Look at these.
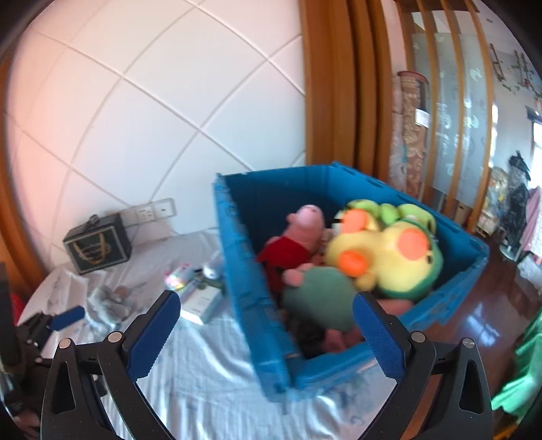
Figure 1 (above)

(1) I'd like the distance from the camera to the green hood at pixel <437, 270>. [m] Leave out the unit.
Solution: 0.207
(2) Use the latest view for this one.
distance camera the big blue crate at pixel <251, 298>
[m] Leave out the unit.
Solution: 0.184
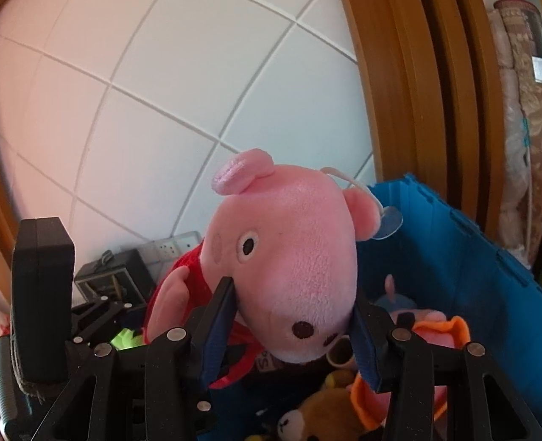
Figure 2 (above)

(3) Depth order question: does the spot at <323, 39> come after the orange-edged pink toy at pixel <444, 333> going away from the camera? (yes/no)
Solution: yes
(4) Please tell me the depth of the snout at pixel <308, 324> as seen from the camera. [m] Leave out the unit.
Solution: 0.093
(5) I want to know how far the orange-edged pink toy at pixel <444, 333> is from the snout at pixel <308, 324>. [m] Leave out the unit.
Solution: 0.170
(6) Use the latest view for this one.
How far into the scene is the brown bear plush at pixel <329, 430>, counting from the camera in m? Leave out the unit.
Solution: 0.194
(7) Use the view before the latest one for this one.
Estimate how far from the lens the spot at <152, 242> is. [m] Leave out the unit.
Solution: 0.801
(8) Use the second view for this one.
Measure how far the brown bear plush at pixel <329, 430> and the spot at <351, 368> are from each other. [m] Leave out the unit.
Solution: 0.094
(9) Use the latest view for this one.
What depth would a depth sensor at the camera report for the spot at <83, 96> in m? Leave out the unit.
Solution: 0.608
